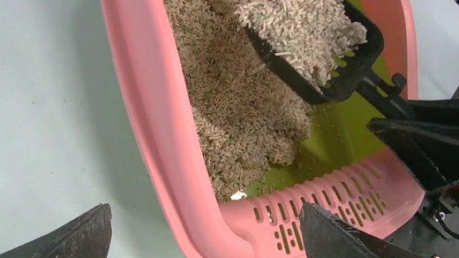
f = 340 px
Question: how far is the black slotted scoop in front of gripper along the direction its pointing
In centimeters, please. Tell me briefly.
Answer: Approx. 15.7 cm.

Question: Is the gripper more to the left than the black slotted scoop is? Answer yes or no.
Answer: Yes.

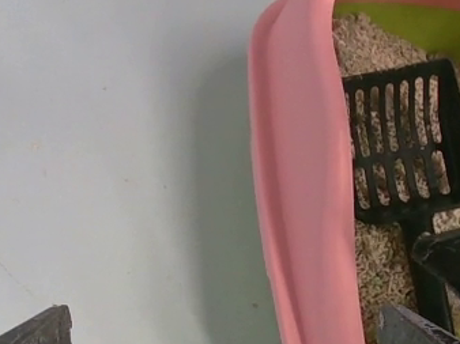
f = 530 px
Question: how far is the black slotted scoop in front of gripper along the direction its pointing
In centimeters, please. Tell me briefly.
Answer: Approx. 23.9 cm.

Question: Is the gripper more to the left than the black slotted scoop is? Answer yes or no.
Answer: Yes.

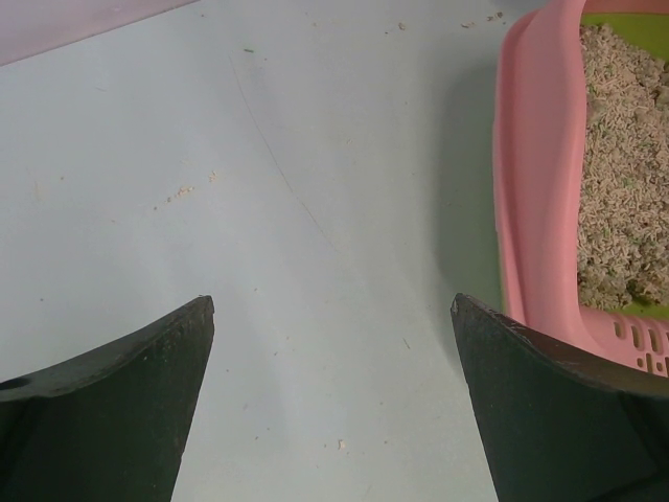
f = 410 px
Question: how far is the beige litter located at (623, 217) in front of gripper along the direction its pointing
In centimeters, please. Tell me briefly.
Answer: Approx. 18.0 cm.

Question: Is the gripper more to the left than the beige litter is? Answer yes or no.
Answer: Yes.

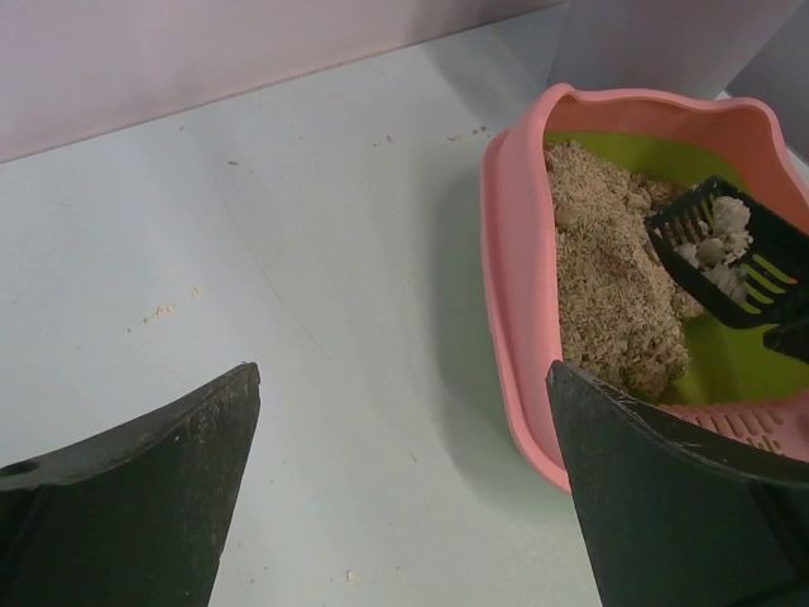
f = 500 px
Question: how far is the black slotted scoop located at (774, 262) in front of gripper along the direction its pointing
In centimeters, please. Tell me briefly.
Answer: Approx. 17.3 cm.

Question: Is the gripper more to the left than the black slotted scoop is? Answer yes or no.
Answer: Yes.

